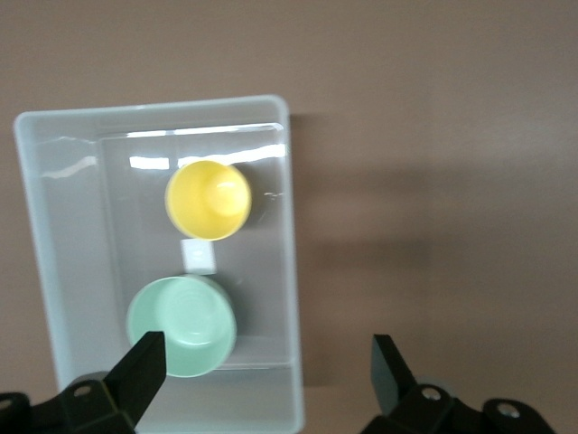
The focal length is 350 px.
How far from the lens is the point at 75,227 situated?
0.42 meters

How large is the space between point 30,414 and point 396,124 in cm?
38.4

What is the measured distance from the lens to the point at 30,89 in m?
0.40

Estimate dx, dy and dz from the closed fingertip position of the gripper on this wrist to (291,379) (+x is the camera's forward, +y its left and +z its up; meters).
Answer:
(0.259, -0.010, -0.130)

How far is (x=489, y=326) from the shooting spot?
420mm

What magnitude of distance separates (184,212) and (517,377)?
17.40 inches

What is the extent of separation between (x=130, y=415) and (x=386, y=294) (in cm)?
34.5

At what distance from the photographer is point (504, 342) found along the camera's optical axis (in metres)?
0.42

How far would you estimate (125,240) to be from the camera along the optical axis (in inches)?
16.71

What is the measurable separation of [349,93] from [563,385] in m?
0.44

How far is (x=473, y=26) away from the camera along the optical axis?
371mm

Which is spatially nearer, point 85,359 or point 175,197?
point 175,197

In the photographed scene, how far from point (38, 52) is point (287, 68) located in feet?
0.93

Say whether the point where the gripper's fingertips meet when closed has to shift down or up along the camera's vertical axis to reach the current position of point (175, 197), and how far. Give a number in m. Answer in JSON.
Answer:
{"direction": "up", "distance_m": 0.085}

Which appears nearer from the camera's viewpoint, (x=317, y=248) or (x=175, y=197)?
(x=175, y=197)

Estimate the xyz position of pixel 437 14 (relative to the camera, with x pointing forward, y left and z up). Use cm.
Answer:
(37.1, -15.6, 22.0)

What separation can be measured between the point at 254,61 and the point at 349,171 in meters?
0.16

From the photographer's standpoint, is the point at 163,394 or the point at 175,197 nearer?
the point at 175,197

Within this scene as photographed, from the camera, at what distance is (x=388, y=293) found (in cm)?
42.0

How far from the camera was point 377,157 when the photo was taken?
396 mm

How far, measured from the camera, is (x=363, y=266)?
1.365 feet

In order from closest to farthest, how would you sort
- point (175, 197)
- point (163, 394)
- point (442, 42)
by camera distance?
point (175, 197), point (442, 42), point (163, 394)

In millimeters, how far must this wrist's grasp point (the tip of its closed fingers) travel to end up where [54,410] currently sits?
87

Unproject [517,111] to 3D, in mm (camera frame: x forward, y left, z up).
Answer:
(382, -249, 120)

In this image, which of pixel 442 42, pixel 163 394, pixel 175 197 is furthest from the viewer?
pixel 163 394

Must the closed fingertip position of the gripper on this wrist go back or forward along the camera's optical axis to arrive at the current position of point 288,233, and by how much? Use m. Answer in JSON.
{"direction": "forward", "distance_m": 0.244}

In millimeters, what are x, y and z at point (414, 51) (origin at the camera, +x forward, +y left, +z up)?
(378, -134, 183)
